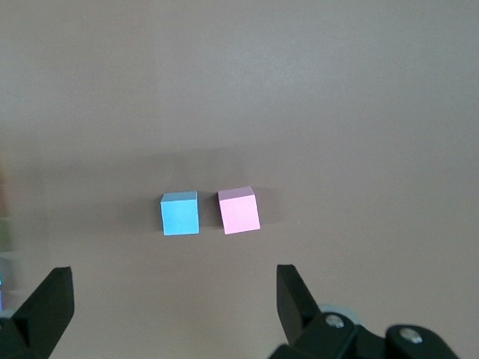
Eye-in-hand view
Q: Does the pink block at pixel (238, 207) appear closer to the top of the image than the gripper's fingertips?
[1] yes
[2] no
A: [1]
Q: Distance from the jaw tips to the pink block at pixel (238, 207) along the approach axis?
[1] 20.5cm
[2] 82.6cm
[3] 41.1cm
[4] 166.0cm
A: [3]
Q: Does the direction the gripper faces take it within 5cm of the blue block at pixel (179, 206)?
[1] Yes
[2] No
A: [2]
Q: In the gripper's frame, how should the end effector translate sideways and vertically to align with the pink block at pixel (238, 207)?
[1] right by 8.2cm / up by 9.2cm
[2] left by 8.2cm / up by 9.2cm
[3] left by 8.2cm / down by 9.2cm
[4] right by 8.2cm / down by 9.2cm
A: [4]
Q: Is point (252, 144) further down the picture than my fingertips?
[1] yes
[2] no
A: [2]
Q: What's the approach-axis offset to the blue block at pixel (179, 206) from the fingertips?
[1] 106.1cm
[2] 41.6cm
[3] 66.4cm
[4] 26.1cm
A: [2]
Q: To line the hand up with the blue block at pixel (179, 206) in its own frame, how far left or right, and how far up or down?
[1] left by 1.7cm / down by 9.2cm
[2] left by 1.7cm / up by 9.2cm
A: [1]
